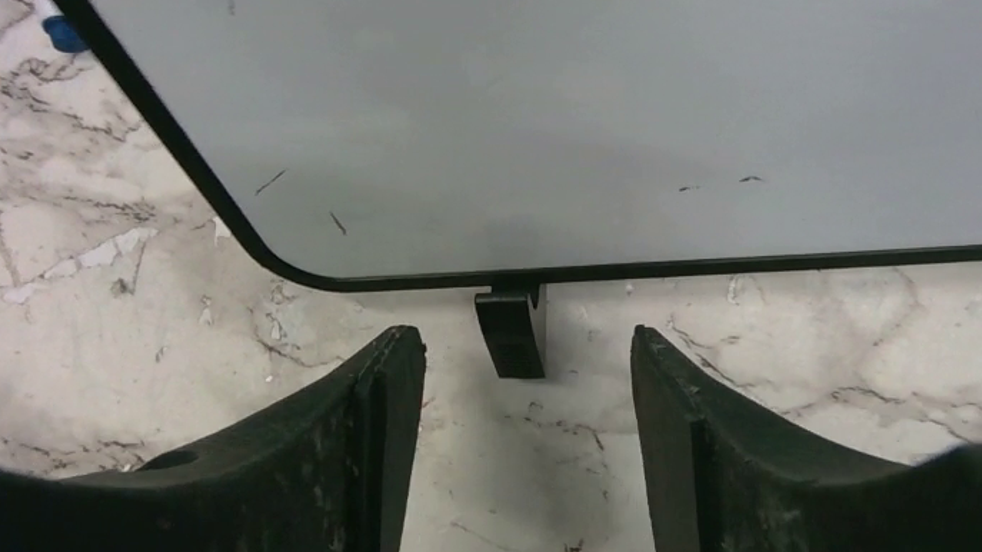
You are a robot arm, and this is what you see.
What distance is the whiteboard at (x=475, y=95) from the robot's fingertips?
approx. 2.4 in

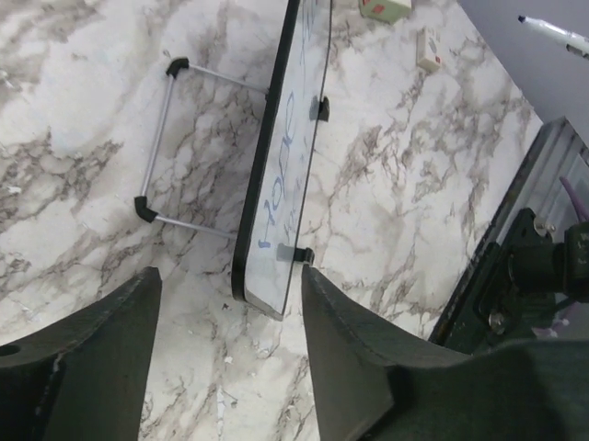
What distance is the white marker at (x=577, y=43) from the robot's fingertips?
approx. 10.8 in

